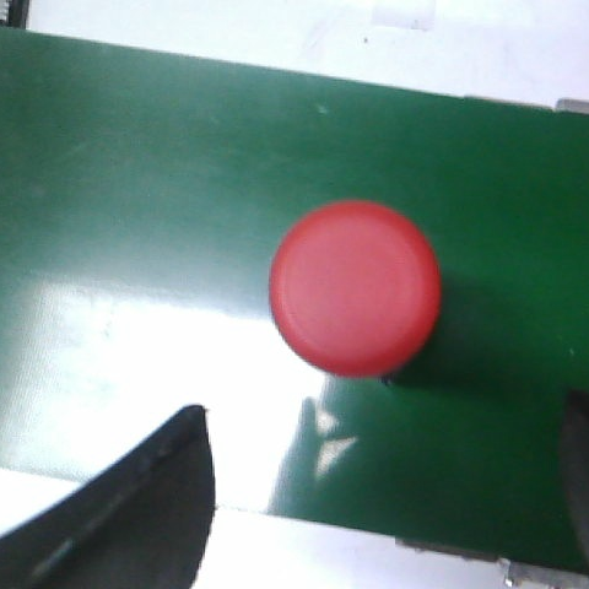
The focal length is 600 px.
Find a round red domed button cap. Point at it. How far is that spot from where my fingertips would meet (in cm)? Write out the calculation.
Where the fingertips would meet: pixel (396, 446), depth ~ 11.7 cm
Round red domed button cap: pixel (354, 269), depth ~ 11.9 cm
Ahead = object depth - fingertip depth = 11.9 - 11.7 = 0.2 cm
Right of the fingertips ~ -0.8 cm
Down from the fingertips ~ -3.4 cm
Distance = sqrt(ahead**2 + right**2 + down**2) = sqrt(0.2**2 + (-0.8)**2 + (-3.4)**2) = 3.5 cm
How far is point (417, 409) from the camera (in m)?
0.199
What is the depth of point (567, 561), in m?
0.190
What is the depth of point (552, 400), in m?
0.198
